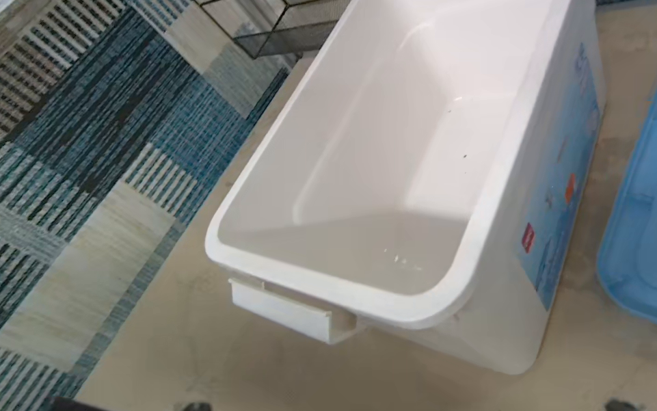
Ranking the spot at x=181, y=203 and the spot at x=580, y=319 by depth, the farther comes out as the spot at x=181, y=203.
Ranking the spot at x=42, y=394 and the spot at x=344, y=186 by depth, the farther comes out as the spot at x=42, y=394.
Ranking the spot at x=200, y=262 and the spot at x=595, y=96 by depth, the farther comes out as the spot at x=200, y=262.
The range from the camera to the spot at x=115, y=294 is 32 inches.
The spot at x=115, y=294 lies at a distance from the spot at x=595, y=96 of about 29 inches.
